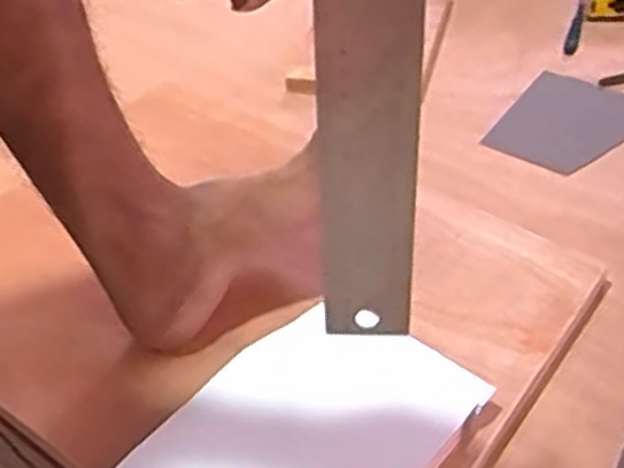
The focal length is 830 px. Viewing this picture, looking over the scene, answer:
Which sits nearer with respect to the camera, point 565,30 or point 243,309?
point 243,309

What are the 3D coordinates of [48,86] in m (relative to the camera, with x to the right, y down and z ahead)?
(-0.155, -0.087, 0.497)

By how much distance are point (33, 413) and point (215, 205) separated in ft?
0.640

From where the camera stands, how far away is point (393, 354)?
22.88 inches

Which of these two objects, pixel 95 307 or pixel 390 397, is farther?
pixel 95 307

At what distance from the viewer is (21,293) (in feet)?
2.226

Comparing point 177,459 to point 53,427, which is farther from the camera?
point 53,427

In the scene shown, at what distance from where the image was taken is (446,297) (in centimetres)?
63.8

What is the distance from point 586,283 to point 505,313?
70mm

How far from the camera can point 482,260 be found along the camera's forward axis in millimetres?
661

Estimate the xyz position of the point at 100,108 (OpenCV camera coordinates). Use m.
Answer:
(-0.134, -0.080, 0.533)

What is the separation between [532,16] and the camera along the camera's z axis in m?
0.949

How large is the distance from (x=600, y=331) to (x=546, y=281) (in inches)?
2.16

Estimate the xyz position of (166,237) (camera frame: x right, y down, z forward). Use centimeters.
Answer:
(-9.9, 0.2, 57.0)

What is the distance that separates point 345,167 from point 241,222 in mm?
223

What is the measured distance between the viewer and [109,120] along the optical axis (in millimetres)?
543

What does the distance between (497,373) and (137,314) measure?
25.8 cm

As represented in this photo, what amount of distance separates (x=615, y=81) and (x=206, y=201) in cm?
48.0

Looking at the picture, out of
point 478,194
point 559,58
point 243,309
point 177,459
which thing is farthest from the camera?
point 559,58

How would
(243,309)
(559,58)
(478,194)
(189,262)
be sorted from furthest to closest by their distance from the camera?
(559,58) > (478,194) > (243,309) > (189,262)

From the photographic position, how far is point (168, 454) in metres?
0.530

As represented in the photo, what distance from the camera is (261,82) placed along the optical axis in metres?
0.894

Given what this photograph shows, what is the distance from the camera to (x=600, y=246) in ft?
2.248
